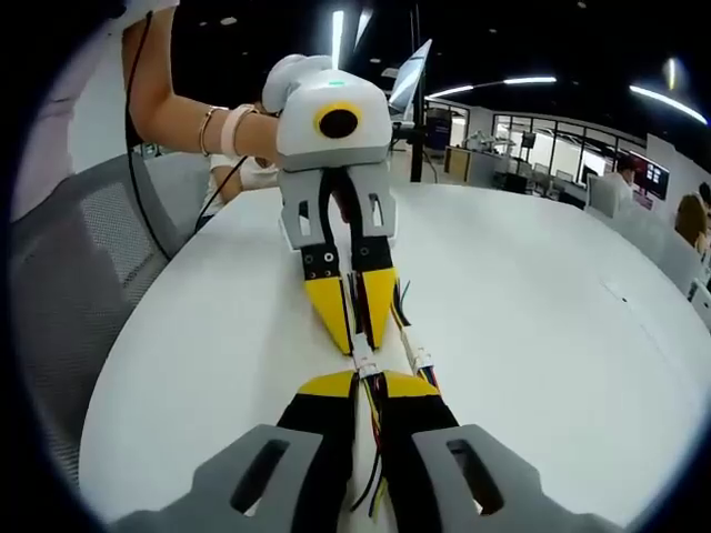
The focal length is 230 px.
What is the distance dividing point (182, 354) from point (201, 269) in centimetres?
11.9

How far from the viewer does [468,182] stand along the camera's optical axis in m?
4.242

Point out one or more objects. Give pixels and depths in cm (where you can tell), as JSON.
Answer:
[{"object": "spare white connector", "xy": [422, 358], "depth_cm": 12.9}, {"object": "grey chair", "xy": [67, 289]}]

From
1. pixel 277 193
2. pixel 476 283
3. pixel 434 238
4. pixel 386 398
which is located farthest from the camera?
pixel 277 193

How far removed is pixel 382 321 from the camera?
0.455ft

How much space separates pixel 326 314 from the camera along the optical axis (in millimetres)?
135

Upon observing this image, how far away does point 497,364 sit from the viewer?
126 mm

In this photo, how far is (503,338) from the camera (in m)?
0.145

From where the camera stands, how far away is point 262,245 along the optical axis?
0.254 metres

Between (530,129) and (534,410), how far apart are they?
6818mm

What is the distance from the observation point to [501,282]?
0.203m

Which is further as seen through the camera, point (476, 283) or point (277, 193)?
point (277, 193)

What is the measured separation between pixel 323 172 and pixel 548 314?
22.6 cm

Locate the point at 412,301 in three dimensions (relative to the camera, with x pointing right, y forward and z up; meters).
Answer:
(0.038, 0.181, -0.025)

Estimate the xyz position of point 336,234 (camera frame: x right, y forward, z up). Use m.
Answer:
(-0.034, 0.280, 0.042)

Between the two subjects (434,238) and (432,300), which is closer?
(432,300)

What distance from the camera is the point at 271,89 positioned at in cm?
11.1

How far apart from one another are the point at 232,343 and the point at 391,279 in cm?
11.6
